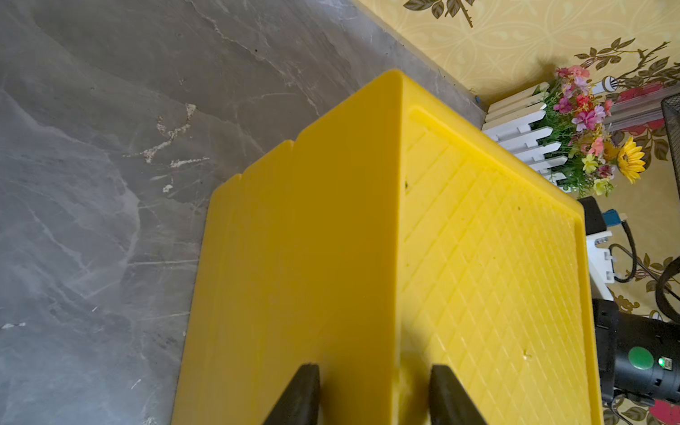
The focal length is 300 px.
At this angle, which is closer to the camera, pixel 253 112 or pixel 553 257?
pixel 553 257

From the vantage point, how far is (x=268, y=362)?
4.95 inches

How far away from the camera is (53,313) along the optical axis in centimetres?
20.9

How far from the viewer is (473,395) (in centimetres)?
10.2

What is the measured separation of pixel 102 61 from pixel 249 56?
117 millimetres

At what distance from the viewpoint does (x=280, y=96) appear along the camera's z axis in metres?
0.322

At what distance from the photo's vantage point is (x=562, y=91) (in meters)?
0.469

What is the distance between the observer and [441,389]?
3.12 inches

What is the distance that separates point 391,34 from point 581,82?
313mm

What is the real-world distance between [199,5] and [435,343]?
1.079ft

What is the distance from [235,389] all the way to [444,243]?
0.118m

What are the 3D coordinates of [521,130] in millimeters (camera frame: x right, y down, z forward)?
(340, -144, 534)

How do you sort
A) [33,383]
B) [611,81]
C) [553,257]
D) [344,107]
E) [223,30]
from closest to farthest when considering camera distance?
[344,107] → [553,257] → [33,383] → [223,30] → [611,81]

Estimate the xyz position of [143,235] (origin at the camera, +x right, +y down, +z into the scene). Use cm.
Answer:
(-14.5, 1.6, 24.1)

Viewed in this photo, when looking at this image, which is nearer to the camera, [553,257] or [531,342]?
[531,342]

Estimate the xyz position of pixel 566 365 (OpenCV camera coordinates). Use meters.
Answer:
(0.121, 0.077, 0.150)

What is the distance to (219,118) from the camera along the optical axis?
0.284 metres

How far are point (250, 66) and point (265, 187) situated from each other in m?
0.195

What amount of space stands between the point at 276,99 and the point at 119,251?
0.187 metres

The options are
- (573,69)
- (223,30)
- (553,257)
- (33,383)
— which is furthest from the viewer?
(573,69)

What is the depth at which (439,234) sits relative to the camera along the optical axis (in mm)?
100

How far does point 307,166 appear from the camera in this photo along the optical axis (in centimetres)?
13.1

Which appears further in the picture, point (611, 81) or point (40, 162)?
point (611, 81)
